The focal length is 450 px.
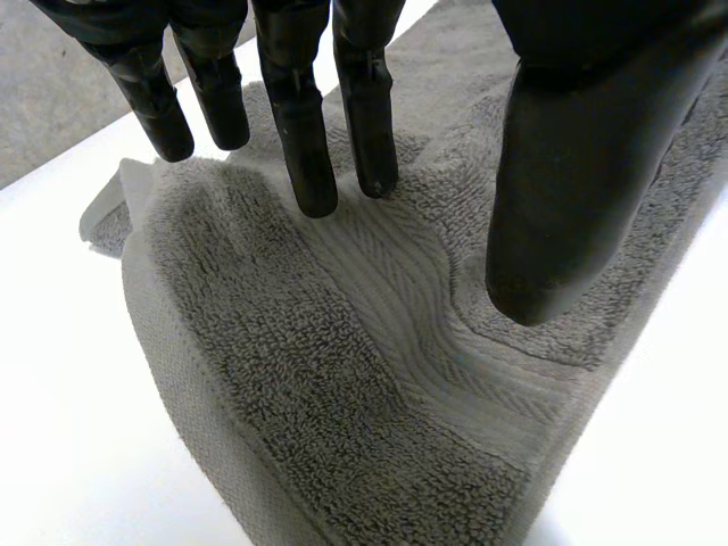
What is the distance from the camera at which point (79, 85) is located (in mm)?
624

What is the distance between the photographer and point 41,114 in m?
0.614

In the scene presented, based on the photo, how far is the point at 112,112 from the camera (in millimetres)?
658

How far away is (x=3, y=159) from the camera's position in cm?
61.1

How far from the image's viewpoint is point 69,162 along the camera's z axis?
1.995 ft

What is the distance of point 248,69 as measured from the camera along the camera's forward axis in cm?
64.3

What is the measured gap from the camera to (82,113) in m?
0.639

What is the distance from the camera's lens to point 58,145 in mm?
636
